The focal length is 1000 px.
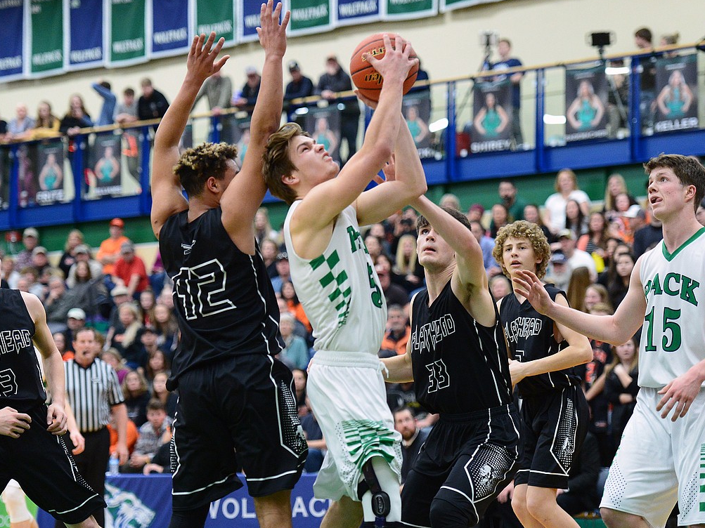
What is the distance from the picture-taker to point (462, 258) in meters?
5.21

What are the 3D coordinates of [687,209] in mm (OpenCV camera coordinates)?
(1801, -293, 5408)

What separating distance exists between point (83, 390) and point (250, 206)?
185 inches

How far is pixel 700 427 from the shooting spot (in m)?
5.12

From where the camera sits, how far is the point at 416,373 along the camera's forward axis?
18.3 ft

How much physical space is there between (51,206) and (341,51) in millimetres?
6317

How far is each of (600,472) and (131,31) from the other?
15.8 m

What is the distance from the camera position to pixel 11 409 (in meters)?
6.07

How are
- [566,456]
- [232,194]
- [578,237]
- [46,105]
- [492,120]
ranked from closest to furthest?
[232,194], [566,456], [578,237], [492,120], [46,105]

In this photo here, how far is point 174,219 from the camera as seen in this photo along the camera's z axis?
5172 mm

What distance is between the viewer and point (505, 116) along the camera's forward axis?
15176 mm

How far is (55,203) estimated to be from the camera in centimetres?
1905

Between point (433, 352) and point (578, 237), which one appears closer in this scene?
point (433, 352)

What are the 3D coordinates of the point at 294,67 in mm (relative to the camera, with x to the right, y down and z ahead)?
(-980, -3298, 16773)

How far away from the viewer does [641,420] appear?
537 cm

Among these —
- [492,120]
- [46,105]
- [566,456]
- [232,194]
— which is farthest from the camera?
[46,105]

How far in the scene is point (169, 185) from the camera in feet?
17.3

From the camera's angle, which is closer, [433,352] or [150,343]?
[433,352]

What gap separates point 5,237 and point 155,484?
11.8m

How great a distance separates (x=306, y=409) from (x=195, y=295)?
6.18 m

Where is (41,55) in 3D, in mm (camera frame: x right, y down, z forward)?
(-6997, -4694, 22427)

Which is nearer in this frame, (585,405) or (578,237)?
(585,405)

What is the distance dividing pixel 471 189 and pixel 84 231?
26.1ft
